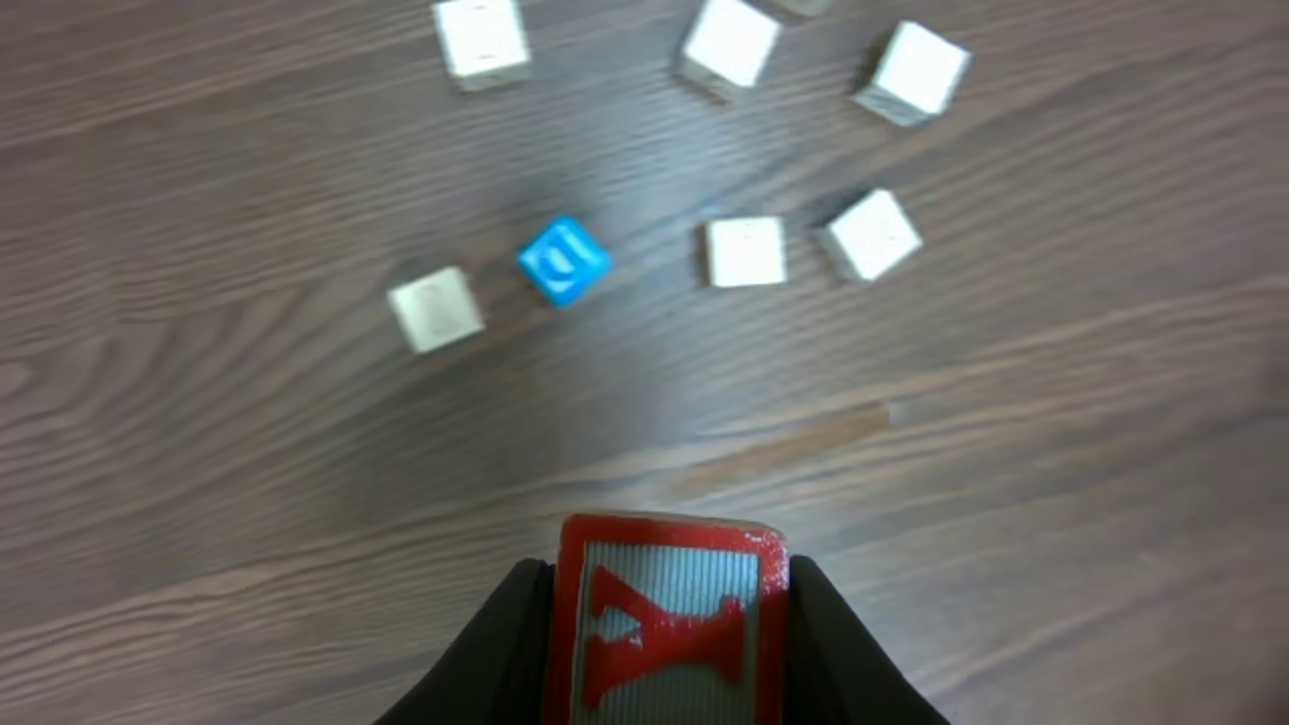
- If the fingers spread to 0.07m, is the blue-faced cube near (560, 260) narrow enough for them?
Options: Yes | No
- Yes
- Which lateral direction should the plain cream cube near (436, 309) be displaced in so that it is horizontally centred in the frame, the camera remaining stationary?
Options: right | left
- right
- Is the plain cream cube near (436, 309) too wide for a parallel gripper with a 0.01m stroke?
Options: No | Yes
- Yes
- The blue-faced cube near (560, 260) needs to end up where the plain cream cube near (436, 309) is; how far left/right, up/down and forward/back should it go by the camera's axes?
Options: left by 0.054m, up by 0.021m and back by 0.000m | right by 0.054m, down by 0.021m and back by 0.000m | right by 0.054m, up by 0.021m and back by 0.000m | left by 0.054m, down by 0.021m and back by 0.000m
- left by 0.054m, down by 0.021m and back by 0.000m
